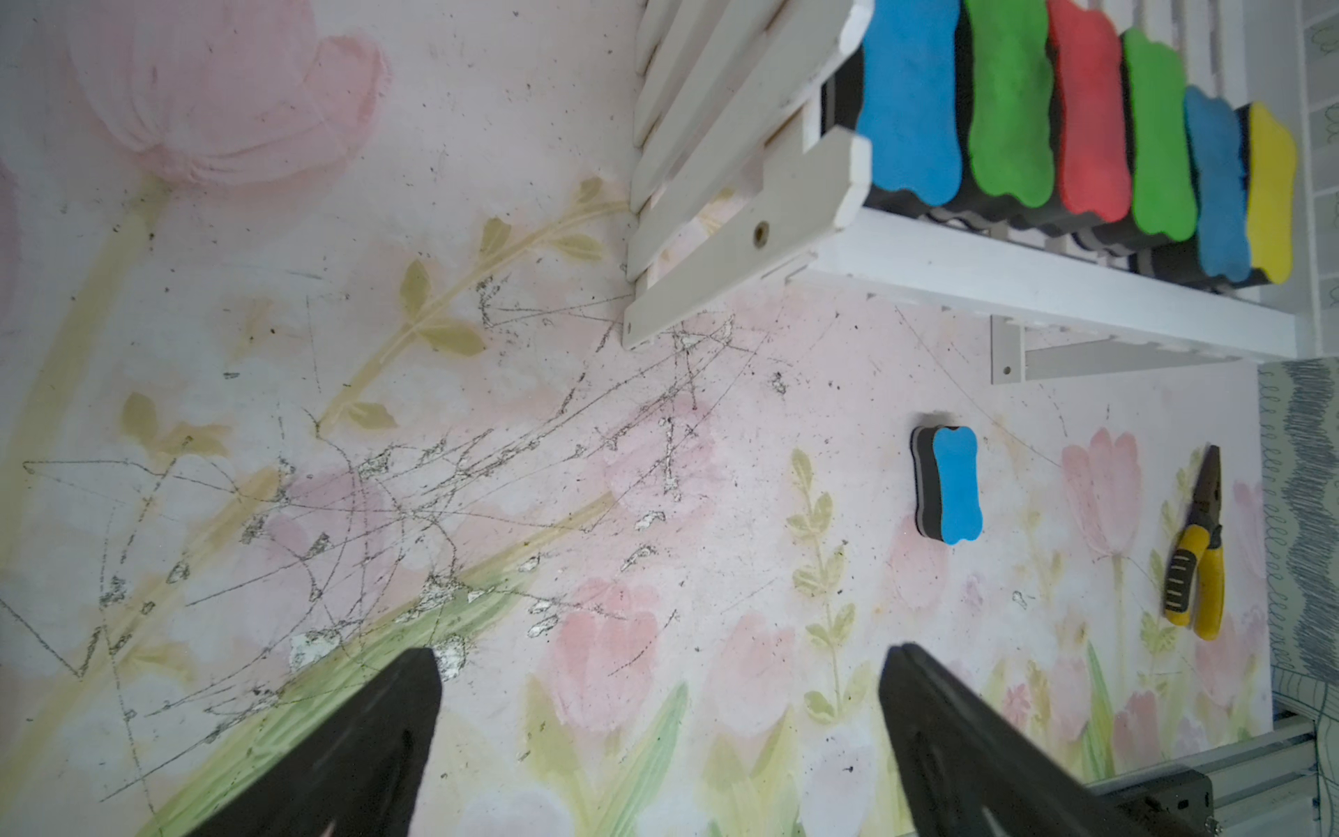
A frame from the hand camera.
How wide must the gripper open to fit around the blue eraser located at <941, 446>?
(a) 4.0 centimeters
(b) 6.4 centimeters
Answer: a
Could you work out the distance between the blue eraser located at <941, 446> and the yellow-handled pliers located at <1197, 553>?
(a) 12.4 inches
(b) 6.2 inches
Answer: a
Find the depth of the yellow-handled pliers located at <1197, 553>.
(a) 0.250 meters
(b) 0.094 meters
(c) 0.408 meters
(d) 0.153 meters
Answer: c
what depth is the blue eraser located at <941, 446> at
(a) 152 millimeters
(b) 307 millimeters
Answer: b
